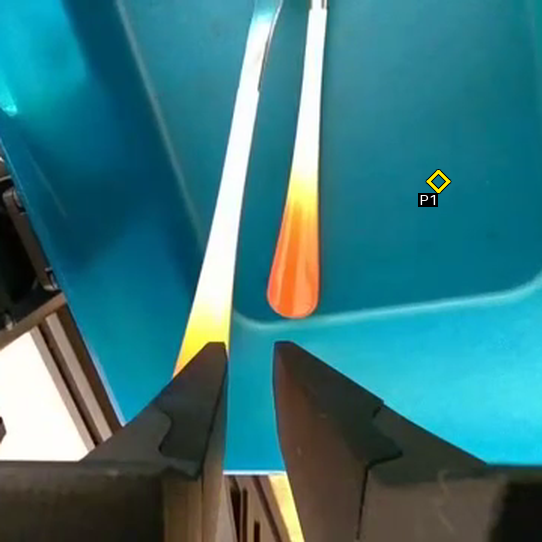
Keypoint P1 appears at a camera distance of 142 mm.
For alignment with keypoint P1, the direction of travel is right.
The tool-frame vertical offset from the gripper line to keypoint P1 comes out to 33 mm up.
